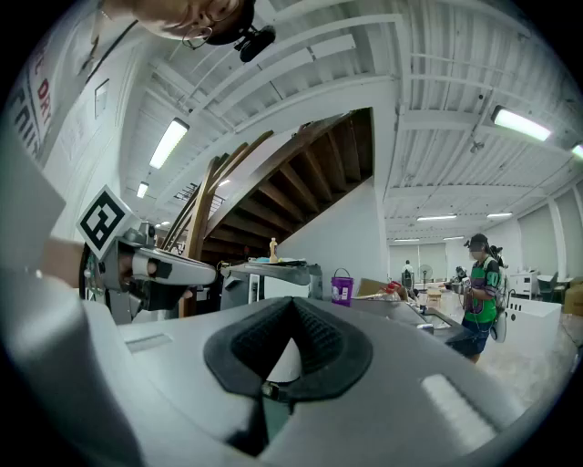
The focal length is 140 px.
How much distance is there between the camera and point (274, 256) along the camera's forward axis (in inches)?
45.42

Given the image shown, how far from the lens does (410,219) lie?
3571 mm

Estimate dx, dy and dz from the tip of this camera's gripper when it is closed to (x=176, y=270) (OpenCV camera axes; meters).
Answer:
(-0.114, -0.011, 0.007)

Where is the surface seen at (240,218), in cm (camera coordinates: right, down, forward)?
(-65.4, -14.1, 163.9)

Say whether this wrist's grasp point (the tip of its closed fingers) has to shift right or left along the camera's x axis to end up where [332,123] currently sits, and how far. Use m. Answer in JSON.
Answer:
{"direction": "right", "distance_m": 0.341}

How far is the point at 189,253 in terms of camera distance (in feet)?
4.206

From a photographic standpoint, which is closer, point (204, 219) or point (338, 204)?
point (204, 219)

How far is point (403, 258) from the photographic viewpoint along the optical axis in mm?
4808

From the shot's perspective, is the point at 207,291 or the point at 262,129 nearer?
the point at 262,129

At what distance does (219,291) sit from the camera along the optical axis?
1.663 meters

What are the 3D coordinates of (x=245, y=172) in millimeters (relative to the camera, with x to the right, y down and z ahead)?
(-669, -791, 1775)

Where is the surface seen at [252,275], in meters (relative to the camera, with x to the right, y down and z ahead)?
(-0.288, 0.318, 0.920)

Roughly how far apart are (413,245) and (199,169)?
24.282 ft

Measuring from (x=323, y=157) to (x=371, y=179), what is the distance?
3.788ft

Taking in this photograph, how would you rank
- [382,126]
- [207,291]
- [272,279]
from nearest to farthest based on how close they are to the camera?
1. [272,279]
2. [382,126]
3. [207,291]

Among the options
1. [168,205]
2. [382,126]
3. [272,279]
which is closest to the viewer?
[272,279]

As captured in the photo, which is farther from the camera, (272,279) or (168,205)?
(168,205)

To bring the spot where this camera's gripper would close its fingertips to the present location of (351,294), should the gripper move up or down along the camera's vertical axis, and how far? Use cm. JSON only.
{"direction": "down", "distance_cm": 40.8}

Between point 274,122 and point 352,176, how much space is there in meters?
1.377

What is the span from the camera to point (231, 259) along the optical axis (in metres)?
2.120

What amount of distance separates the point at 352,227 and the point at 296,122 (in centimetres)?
159.0

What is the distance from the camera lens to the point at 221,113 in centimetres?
113.4

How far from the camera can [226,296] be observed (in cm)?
93.6

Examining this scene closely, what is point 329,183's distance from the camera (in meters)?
1.934

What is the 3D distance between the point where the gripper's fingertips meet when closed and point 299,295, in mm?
896

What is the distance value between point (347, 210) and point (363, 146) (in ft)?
3.160

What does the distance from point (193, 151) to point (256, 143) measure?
136.2cm
